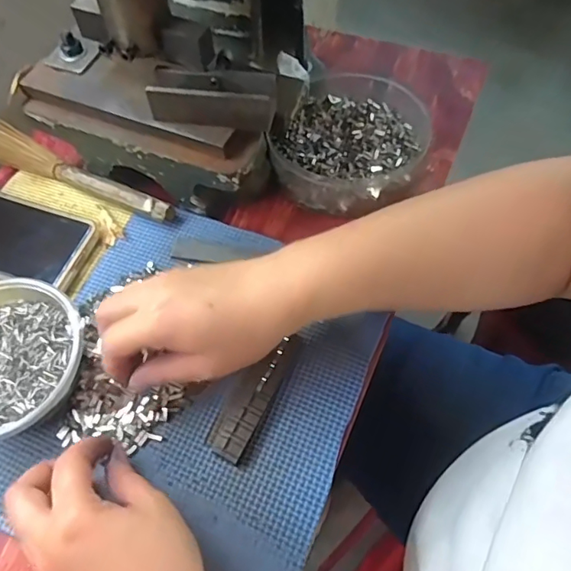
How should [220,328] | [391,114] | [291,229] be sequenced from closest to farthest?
[220,328] → [291,229] → [391,114]

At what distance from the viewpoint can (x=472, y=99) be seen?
50.8 centimetres

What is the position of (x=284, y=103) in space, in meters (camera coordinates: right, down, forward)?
(-0.002, -0.146, 0.410)

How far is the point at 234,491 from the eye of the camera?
0.317 meters

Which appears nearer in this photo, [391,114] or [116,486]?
[116,486]

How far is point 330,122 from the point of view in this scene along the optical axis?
47.6cm

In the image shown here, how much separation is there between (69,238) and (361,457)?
0.346m

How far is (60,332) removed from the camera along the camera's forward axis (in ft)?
1.120

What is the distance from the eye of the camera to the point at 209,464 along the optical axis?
326mm

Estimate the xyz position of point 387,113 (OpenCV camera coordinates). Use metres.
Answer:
(0.092, -0.158, 0.478)

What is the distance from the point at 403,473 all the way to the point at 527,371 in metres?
0.157

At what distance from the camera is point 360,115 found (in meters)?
0.479

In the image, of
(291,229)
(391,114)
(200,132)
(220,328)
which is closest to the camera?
(220,328)

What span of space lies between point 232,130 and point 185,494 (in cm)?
25.6

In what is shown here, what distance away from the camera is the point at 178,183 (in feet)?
1.342

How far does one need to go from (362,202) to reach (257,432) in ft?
0.681

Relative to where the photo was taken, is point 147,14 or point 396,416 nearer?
point 147,14

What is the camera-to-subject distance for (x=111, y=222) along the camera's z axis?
424 mm

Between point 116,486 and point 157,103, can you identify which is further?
point 157,103

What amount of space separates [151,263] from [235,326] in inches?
5.78

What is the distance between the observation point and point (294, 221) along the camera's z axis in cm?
43.4

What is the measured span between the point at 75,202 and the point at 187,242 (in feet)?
0.385

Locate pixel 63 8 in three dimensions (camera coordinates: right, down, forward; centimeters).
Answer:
(-24.5, -30.4, 54.4)
